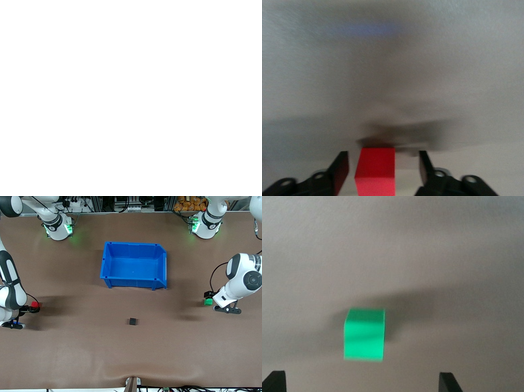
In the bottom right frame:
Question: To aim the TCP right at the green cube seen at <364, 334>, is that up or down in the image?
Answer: up

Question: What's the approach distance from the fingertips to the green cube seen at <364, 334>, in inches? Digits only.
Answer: 2

